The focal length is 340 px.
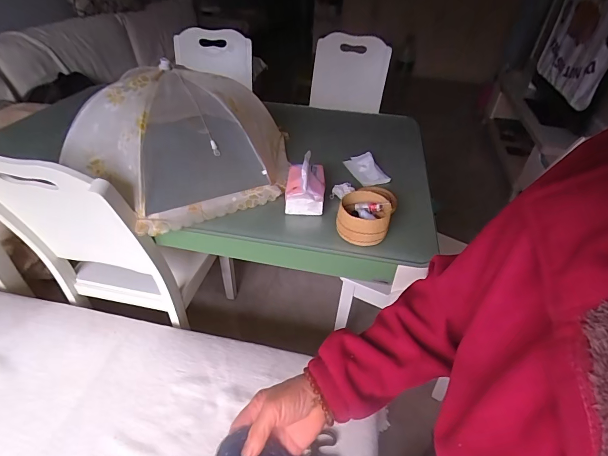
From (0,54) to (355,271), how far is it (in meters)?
2.276

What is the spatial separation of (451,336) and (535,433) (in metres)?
0.185

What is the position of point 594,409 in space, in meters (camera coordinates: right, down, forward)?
(0.148, 0.092, 0.175)

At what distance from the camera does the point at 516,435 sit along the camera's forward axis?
0.227 m

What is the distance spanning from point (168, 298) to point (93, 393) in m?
0.288

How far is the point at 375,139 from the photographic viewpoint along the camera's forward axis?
127.0 centimetres

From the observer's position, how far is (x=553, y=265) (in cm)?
20.8

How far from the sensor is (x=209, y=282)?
1467 millimetres

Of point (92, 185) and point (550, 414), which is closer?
point (550, 414)

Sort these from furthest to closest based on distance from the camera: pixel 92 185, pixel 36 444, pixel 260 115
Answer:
1. pixel 260 115
2. pixel 36 444
3. pixel 92 185

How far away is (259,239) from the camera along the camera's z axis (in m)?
0.774

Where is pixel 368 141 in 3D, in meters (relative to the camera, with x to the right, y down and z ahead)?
(0.239, -0.318, 1.270)

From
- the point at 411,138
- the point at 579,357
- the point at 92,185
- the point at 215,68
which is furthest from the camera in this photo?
the point at 215,68

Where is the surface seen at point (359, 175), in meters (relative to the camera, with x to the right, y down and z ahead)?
(0.158, -0.150, 0.977)

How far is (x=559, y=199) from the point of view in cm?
21.4

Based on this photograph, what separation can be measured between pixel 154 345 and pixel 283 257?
453mm

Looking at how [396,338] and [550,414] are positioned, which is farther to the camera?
[396,338]

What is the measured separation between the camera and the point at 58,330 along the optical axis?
0.937 metres

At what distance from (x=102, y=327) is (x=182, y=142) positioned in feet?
1.837

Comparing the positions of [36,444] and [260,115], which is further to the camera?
[260,115]

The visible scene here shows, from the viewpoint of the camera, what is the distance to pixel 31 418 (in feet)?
2.570

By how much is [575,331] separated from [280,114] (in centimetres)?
122.7

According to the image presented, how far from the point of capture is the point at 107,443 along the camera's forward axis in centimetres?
74.8
